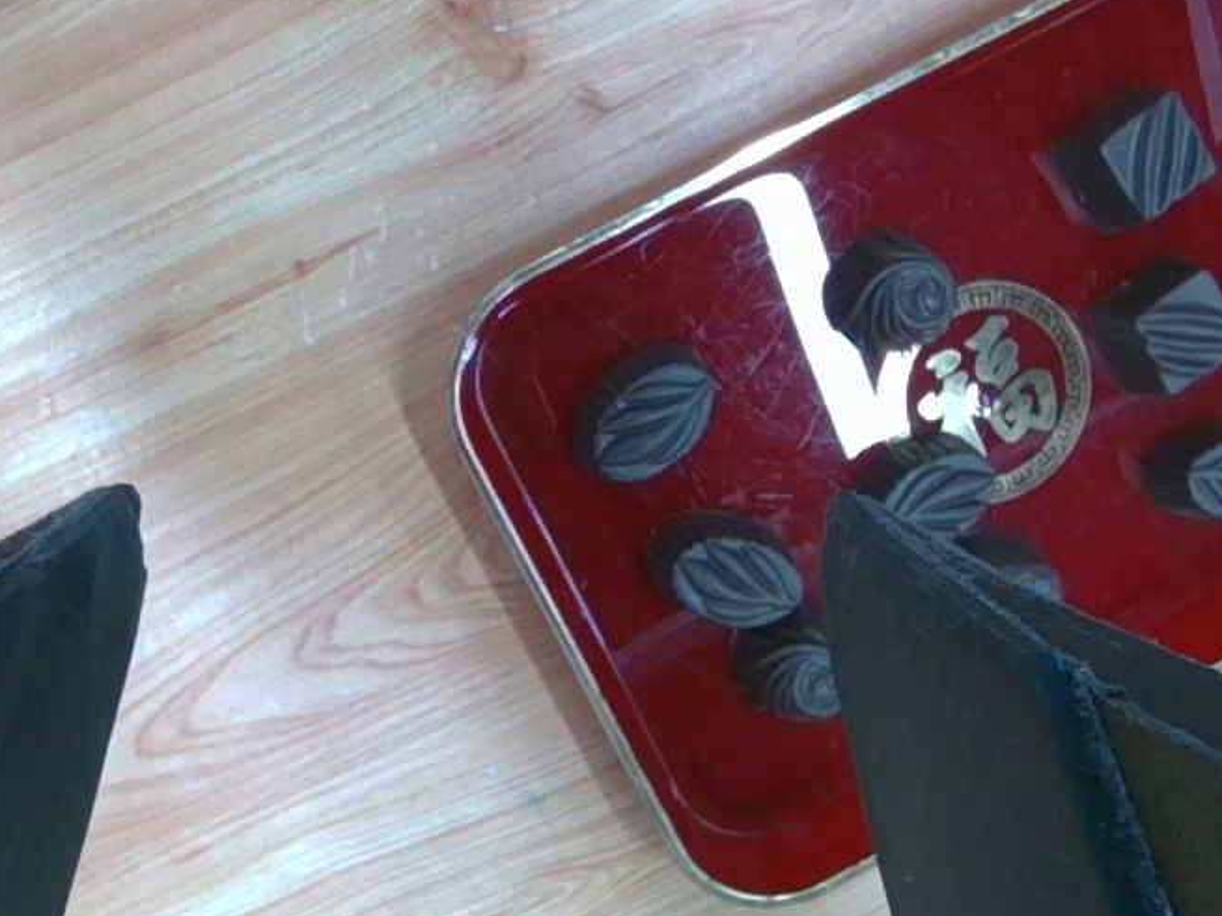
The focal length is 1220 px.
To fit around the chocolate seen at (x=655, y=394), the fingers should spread 3cm.
